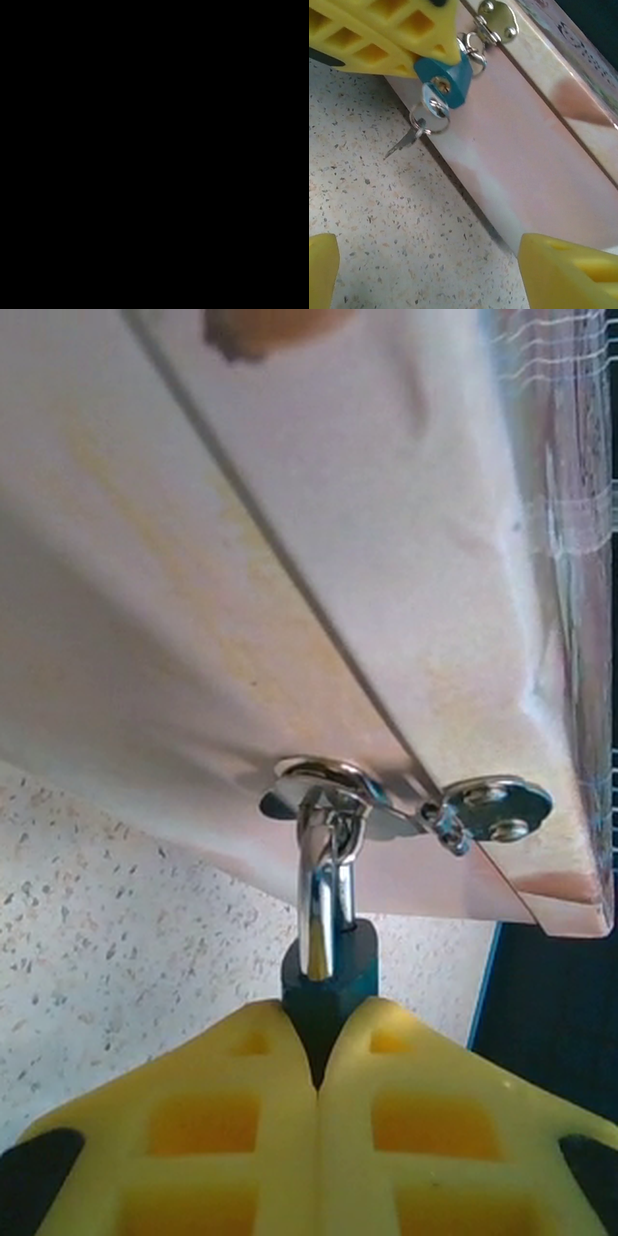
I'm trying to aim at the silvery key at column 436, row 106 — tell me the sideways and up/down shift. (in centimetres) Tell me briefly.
Roughly 0.3 centimetres right and 4.2 centimetres up.
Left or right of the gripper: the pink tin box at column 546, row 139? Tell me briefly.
Pretty sure it's right.
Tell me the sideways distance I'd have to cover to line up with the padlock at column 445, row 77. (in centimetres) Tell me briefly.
Should be 0.6 centimetres right.
